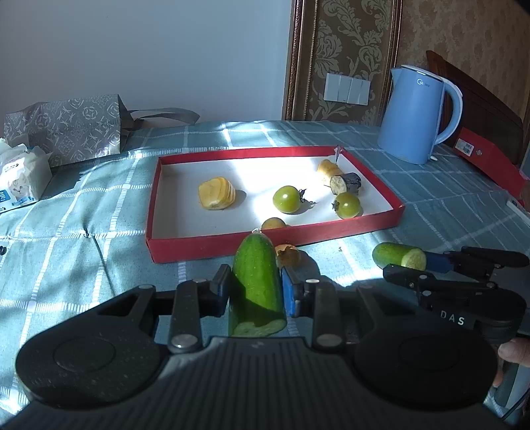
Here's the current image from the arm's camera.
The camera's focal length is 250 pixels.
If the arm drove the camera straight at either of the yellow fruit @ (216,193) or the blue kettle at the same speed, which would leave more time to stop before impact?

The blue kettle.

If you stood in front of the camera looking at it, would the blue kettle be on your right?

No.

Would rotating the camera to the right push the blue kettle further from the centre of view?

No.

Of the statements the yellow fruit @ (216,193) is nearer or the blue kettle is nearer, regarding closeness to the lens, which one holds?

The yellow fruit is nearer.

